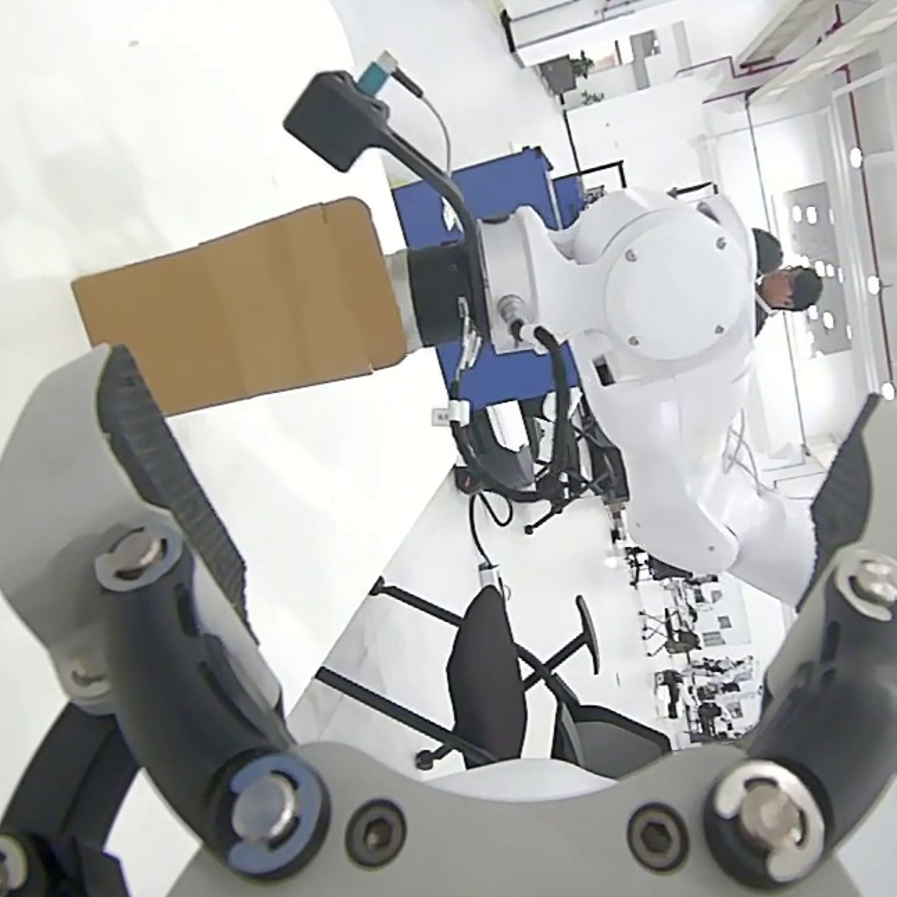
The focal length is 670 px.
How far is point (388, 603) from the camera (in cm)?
208.2
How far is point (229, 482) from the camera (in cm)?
43.2
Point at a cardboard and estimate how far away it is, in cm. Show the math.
Position in the image: (286, 302)
Opposite edges: (218, 239), (265, 393)
Apparent size = sqrt((265 - 218)^2 + (393 - 239)^2) = 161 px
Physical size ≈ 7.5 cm
Distance = focal length * physical size / apparent size = 670 * 7.5 / 161 = 31.2 cm
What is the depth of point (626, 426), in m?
0.364
